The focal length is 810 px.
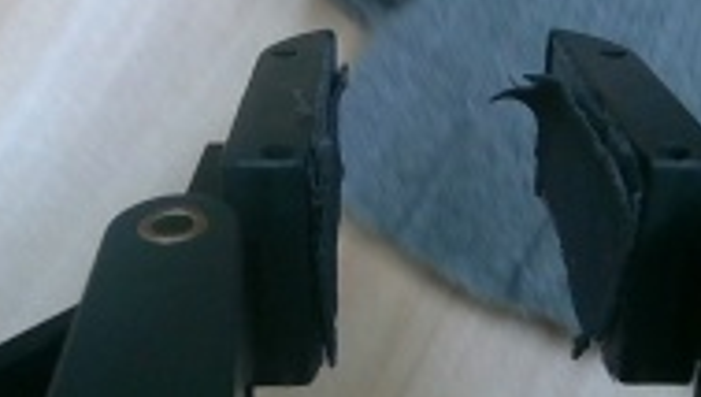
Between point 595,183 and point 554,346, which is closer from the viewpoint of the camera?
point 595,183

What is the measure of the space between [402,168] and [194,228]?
7.8cm

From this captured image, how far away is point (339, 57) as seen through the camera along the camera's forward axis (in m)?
0.162

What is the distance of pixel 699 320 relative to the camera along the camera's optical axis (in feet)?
0.271

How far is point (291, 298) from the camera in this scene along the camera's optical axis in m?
0.085

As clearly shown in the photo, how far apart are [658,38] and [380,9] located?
0.187 feet

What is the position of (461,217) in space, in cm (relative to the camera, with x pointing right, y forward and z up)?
(2.1, 14.9, -0.3)

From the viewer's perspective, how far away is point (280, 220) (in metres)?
0.082

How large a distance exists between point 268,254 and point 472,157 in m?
0.075

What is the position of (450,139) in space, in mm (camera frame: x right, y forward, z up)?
(19, 150, 11)

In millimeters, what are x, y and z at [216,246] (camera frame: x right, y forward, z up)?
(-12, 73, -4)

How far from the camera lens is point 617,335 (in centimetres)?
8.6

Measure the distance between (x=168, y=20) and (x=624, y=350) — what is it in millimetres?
113

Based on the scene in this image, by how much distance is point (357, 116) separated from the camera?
151mm

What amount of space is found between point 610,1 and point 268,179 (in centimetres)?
10.8

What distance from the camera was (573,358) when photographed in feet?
0.482

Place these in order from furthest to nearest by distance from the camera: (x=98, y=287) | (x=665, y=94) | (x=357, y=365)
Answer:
(x=357, y=365)
(x=665, y=94)
(x=98, y=287)

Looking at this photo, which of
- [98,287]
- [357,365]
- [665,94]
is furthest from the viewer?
[357,365]

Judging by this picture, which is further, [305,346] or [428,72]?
[428,72]

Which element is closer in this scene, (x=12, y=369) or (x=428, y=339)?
(x=12, y=369)

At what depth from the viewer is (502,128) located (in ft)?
0.497

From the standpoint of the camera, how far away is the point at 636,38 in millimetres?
158

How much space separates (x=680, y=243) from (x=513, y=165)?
0.236 feet
